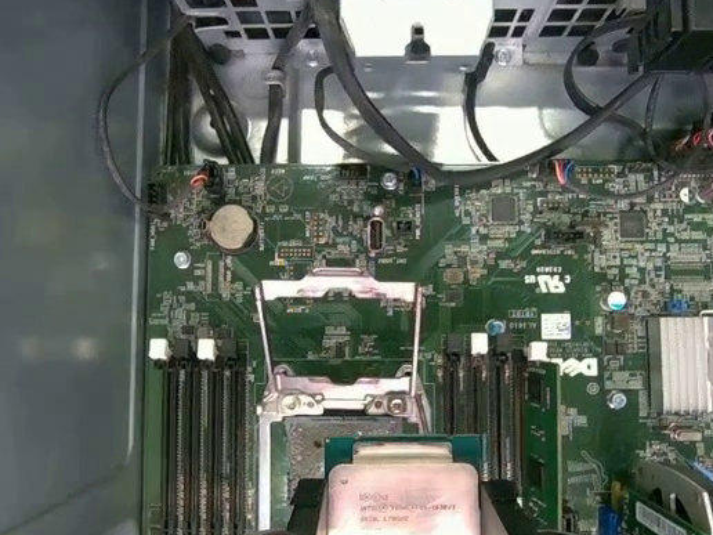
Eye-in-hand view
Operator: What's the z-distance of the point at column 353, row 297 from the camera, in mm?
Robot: That's 246 mm.
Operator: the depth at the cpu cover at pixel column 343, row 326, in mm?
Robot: It's roughly 245 mm from the lens.
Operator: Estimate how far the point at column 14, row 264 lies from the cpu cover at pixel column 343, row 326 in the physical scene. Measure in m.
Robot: 0.128 m or so.
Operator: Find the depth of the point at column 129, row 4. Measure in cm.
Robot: 24.5 cm, roughly.
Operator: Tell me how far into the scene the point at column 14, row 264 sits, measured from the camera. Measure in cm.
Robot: About 16.4 cm.
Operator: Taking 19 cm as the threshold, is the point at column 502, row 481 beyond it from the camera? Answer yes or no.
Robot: no
